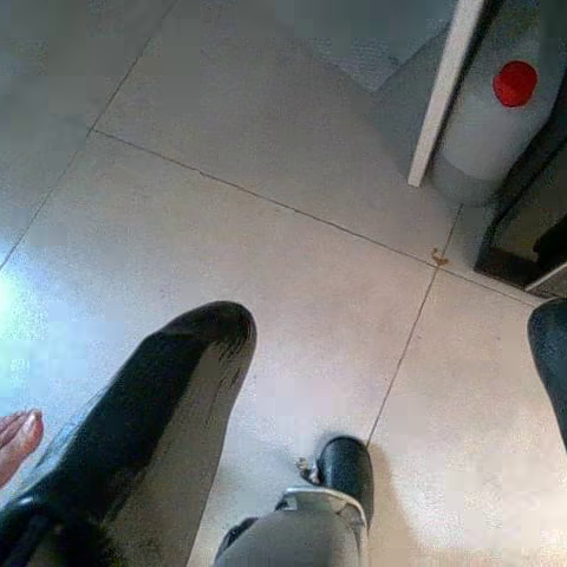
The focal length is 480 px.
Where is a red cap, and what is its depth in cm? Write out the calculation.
Location: (504, 99)
Edge pixels: (500, 69), (530, 99)
Size in the image = sqrt((530 - 500)^2 + (99 - 69)^2) = 42 px
True size: about 4.3 cm
Depth = focal length * true size / size in the image = 480 * 4.3 / 42 = 49.1 cm
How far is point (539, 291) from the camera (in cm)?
65.3
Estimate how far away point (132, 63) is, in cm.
76.0
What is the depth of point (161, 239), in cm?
68.1
